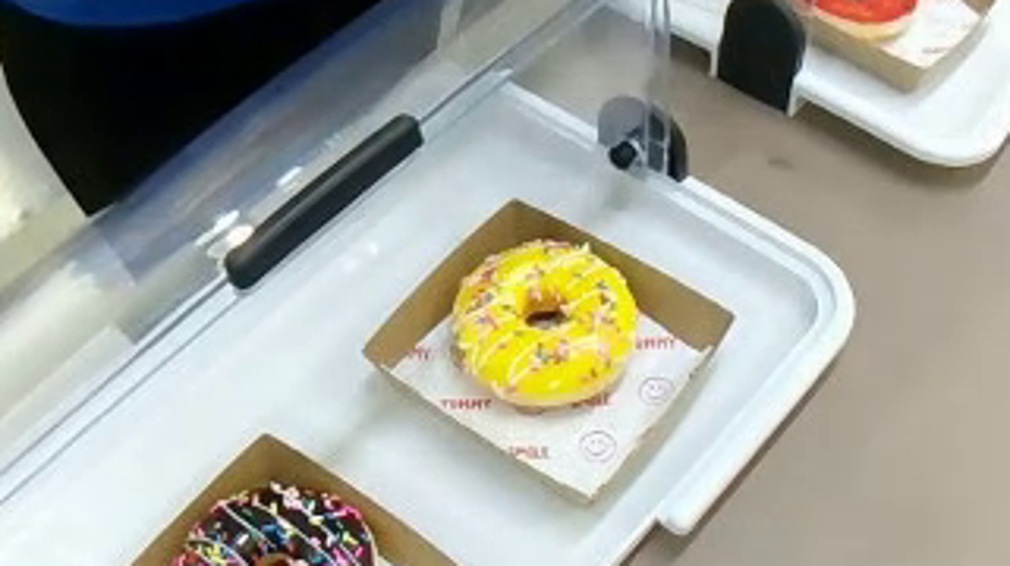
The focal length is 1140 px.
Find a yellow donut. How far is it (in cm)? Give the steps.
Location: (545, 319)
Edge pixels: (454, 325), (637, 325)
Span in the image = 637 - 454 = 183 px
True span ~ 9.2 cm
Distance = focal length * true span / span in the image = 1140 * 9.2 / 183 = 57.3 cm
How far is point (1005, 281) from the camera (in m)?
0.59
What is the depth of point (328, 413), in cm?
58.2
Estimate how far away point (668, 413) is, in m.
0.55
